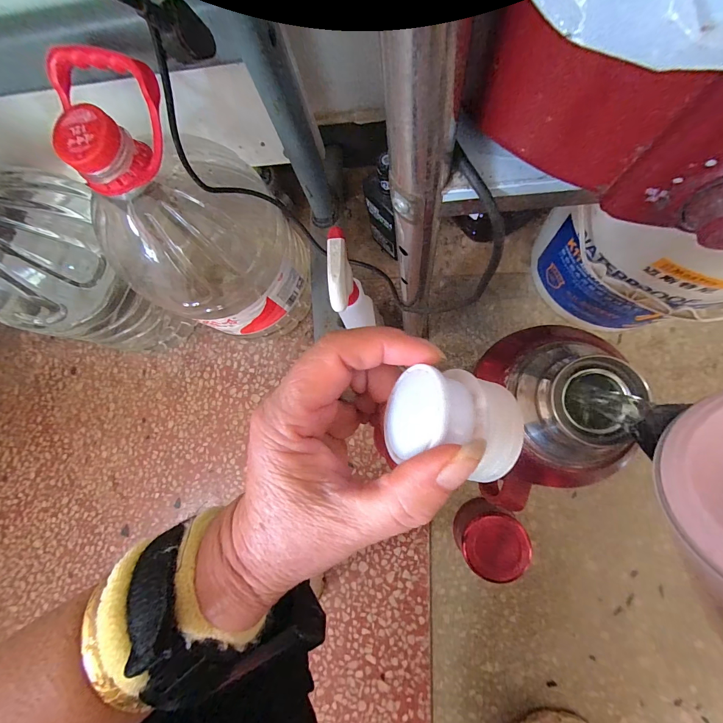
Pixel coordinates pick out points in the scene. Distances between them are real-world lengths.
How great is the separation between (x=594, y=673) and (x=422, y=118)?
2.543 ft

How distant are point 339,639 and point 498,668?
0.26 metres

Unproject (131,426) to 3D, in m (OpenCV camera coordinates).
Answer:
(-0.468, 0.132, 0.690)

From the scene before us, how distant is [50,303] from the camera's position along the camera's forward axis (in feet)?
1.59

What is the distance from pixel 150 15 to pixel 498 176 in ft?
0.78

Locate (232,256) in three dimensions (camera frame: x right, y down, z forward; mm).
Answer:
(-159, -129, 418)

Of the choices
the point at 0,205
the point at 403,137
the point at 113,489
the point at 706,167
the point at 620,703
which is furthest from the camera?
the point at 113,489

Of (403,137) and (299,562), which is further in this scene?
(403,137)

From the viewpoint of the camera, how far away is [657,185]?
126mm

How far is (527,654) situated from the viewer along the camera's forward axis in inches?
21.27

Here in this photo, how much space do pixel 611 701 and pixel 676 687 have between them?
0.10 meters

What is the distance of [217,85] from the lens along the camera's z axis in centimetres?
40.5

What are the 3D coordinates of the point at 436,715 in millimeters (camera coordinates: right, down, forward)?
(120, 568, 543)

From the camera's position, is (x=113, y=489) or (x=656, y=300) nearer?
(x=656, y=300)

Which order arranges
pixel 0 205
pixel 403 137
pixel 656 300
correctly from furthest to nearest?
pixel 0 205
pixel 656 300
pixel 403 137

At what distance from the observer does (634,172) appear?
0.13 meters

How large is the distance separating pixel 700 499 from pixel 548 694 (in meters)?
0.59

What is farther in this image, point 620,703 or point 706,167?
point 620,703

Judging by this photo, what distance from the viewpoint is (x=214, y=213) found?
38.9 cm

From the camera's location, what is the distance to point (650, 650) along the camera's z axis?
0.52 metres

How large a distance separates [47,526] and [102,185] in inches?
27.89

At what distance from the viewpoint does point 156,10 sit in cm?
21.1

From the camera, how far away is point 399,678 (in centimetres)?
55.9
